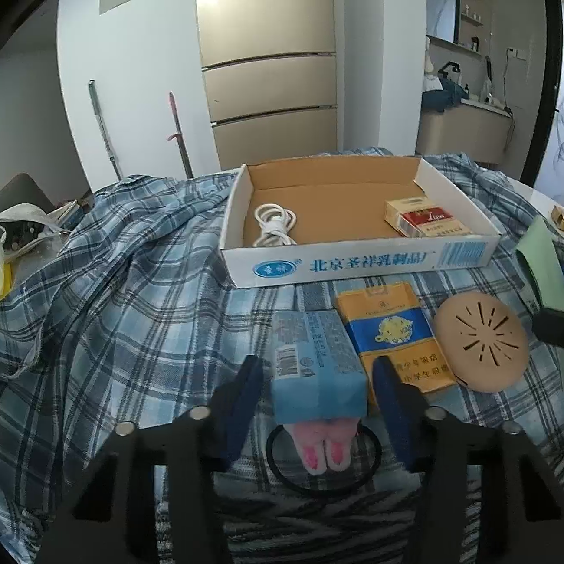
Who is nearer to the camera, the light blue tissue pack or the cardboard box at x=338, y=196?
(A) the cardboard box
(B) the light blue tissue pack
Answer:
B
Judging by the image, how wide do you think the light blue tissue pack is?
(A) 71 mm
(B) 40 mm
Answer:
B
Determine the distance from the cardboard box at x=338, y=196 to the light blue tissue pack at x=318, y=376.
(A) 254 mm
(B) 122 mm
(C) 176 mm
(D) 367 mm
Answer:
A
